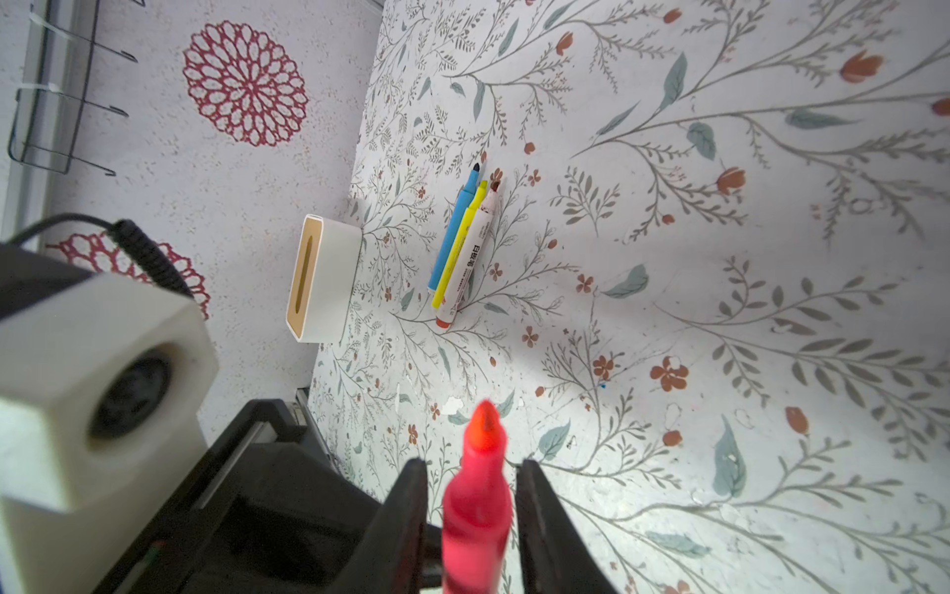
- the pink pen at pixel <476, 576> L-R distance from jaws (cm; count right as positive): 0.2
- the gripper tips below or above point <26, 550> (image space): above
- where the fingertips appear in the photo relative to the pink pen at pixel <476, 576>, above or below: above
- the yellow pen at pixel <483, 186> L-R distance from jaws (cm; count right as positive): 1.3
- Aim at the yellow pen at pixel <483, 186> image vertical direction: up
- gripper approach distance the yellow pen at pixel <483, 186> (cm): 23.8
